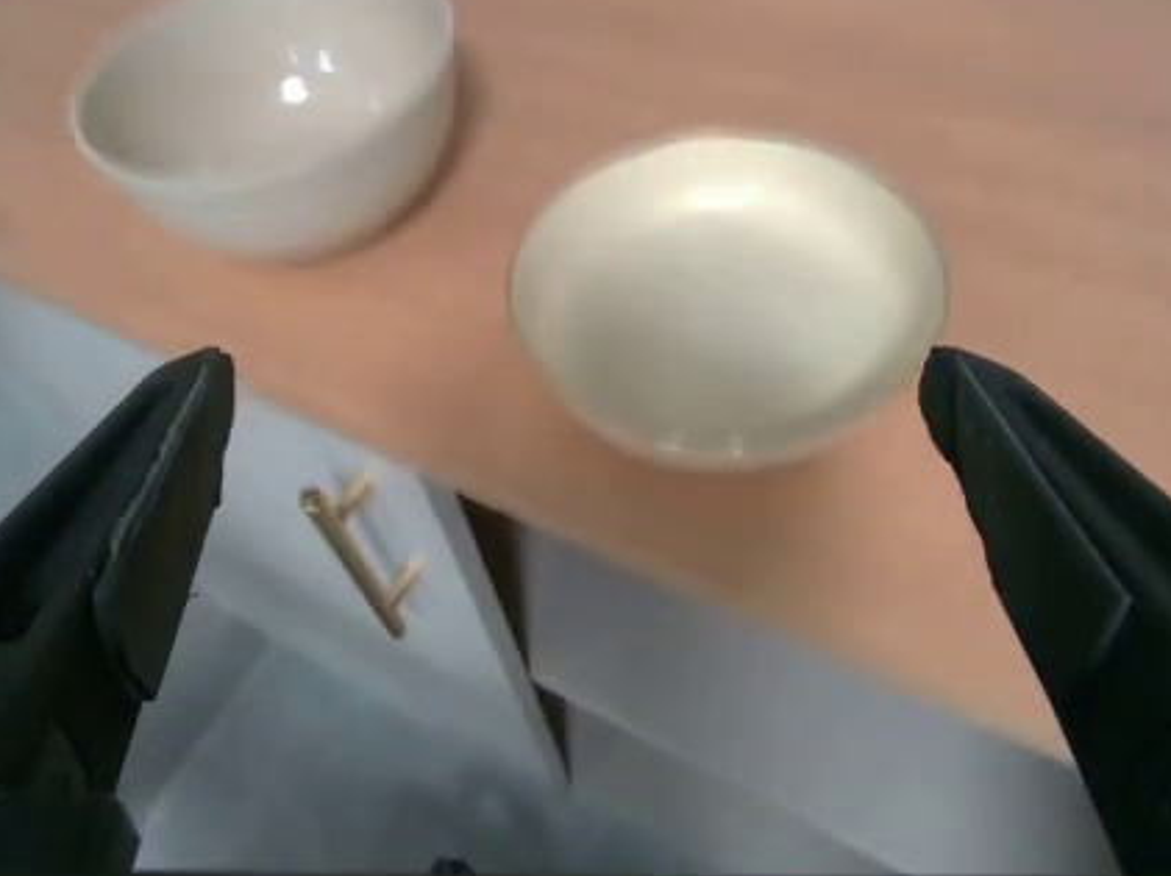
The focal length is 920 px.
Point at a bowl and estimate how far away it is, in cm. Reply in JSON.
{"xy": [262, 104], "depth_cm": 41.8}
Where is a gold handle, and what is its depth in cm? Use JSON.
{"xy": [326, 510], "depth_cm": 40.4}
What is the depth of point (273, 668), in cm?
107.9
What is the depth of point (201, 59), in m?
0.400
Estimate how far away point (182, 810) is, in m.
0.998
